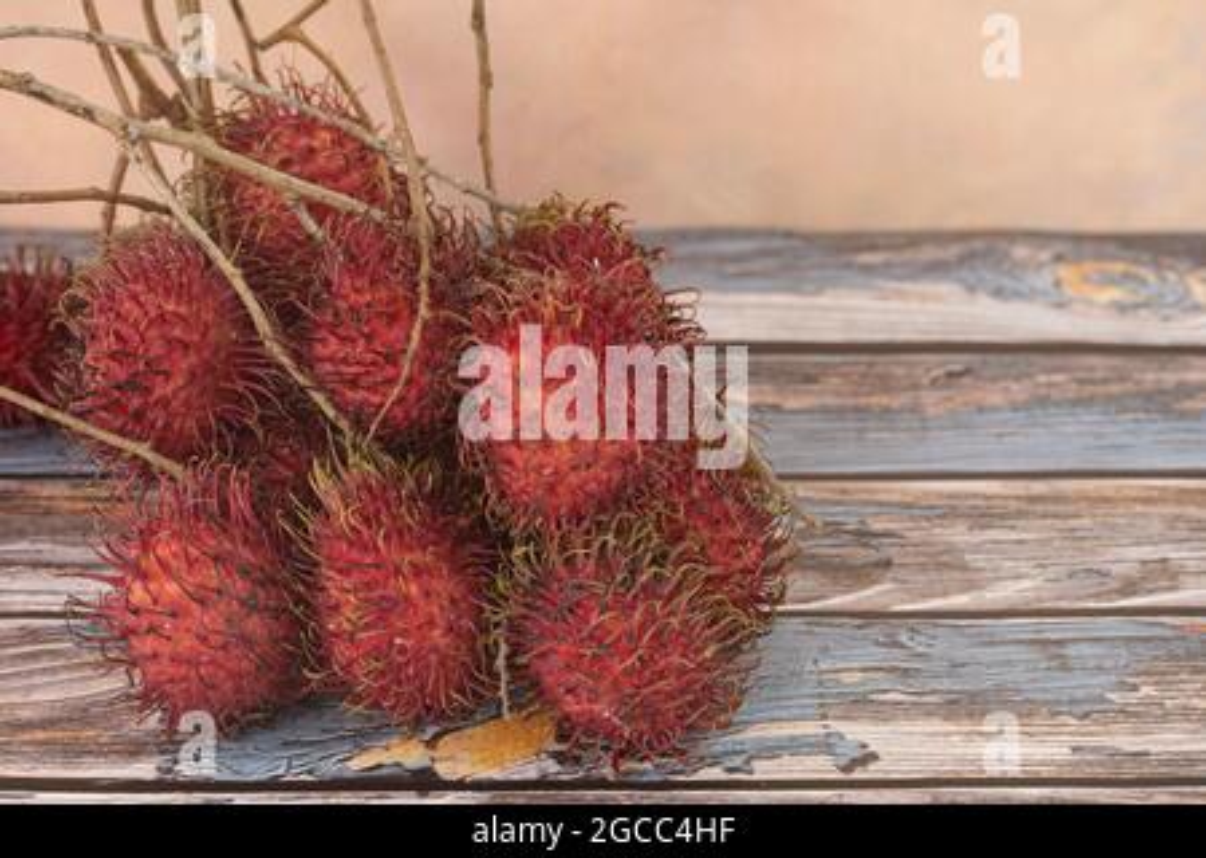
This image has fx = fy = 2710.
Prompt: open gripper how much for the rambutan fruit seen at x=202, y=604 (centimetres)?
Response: Approximately 4.0 cm.

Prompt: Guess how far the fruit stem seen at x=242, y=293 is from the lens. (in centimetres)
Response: Approximately 56.5 cm.

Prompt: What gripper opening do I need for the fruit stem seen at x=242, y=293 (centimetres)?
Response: Approximately 0.3 cm.

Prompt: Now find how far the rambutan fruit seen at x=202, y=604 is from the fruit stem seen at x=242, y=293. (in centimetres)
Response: Approximately 6.5 cm.

